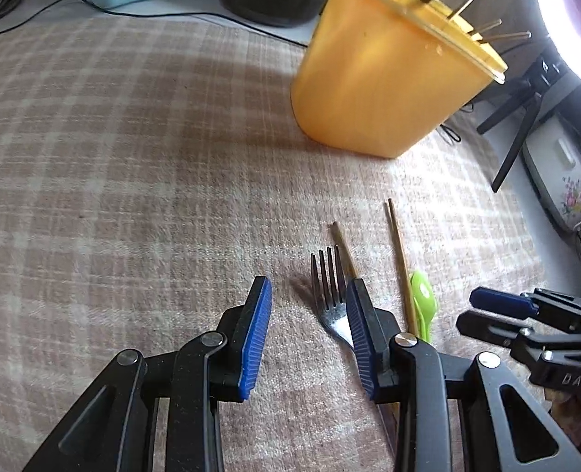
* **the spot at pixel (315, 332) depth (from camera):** 16 cm
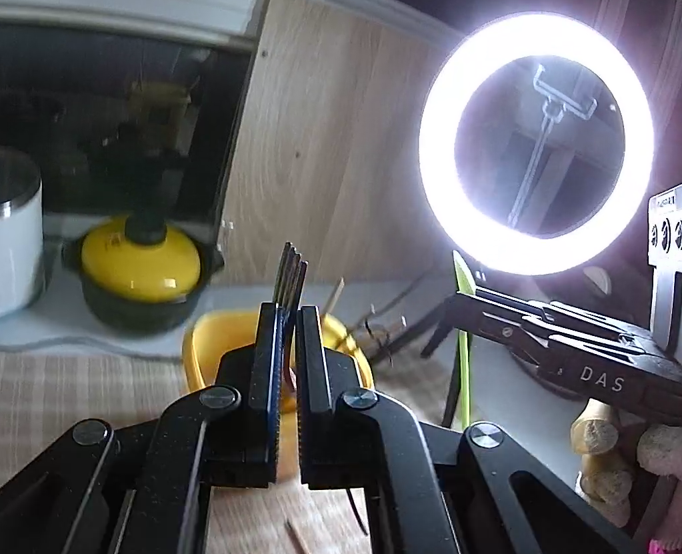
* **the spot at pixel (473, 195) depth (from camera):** 38 cm
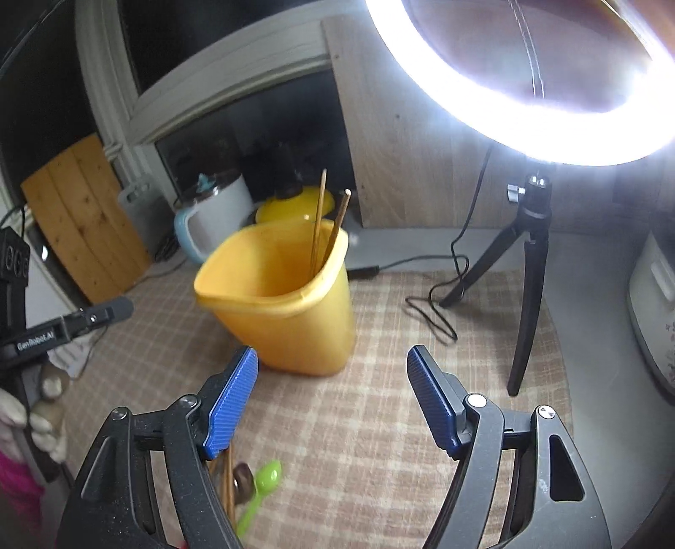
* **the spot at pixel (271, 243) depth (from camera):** 28 cm
